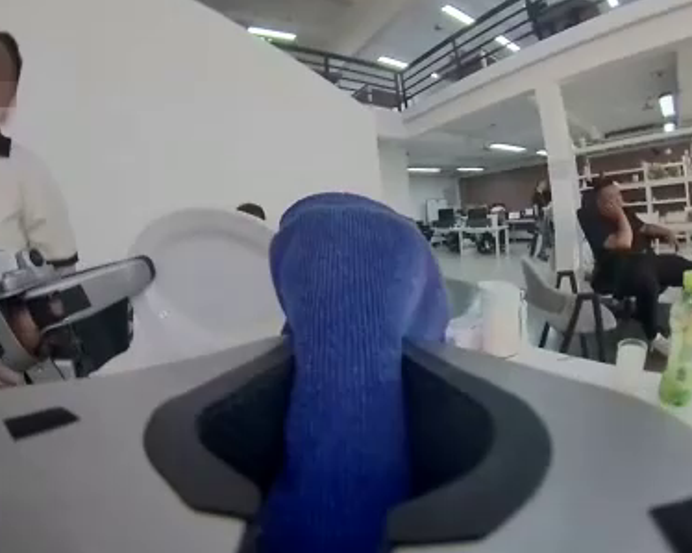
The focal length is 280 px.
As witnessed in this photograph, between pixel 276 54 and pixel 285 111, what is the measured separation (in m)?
0.505

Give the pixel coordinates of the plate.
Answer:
[202,282]

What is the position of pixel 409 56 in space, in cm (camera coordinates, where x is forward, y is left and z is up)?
(585.0, -177.2, 581.1)

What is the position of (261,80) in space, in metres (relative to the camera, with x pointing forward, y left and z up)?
(1.669, 0.644, 1.412)

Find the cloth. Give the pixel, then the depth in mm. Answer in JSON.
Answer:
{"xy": [343, 356], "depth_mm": 93}

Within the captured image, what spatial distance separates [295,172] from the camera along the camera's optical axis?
1.928 meters

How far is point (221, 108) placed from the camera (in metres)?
1.568

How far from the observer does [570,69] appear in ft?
6.007

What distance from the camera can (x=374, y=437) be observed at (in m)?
0.092

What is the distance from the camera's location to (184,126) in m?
1.474

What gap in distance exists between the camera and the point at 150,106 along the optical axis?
1.333m

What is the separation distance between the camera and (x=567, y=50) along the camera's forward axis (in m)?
1.765

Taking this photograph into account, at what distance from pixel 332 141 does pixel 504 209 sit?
604.9 cm

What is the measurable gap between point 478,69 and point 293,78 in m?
3.080

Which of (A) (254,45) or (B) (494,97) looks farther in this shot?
(B) (494,97)

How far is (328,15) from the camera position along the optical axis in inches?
183.95

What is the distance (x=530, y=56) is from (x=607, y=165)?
200.6cm

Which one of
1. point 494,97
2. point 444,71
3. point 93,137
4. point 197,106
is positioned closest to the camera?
point 93,137

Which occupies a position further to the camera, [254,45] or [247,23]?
[247,23]
